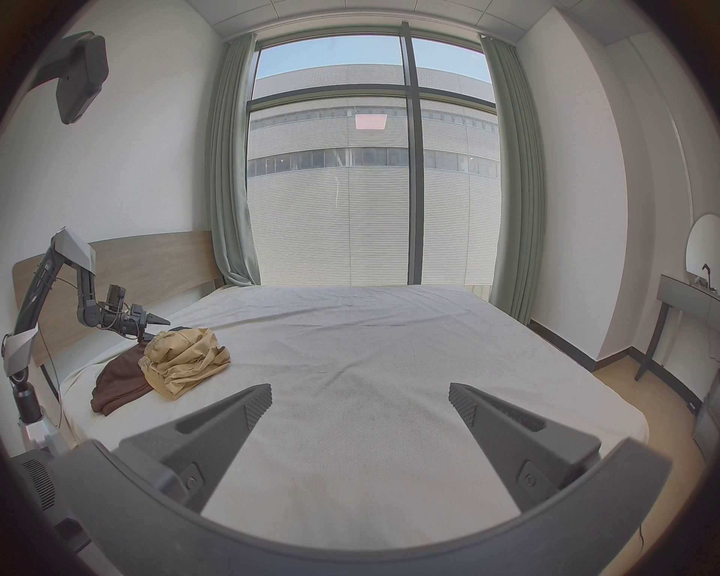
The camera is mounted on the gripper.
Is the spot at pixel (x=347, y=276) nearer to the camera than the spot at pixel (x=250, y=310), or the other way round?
the spot at pixel (x=250, y=310)
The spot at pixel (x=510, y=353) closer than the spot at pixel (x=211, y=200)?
yes
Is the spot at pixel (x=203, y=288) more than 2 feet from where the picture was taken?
yes
